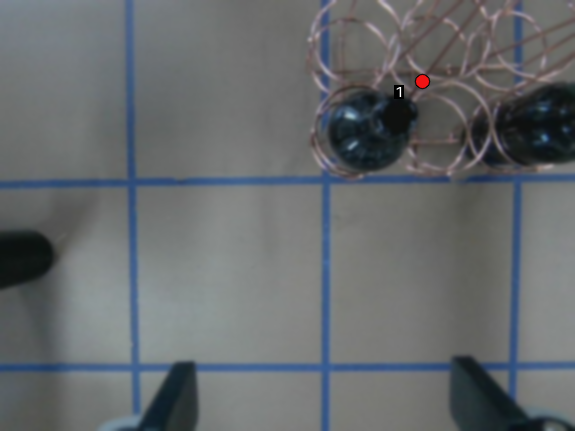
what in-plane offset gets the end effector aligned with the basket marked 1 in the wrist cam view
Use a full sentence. The sideways and vertical offset from the gripper's axis to the basket marked 1 is 148 millimetres to the right and 188 millimetres up.
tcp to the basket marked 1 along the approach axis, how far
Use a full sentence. Only counting the approach direction, the basket marked 1 is forward of the fingertip plane by 360 millimetres.
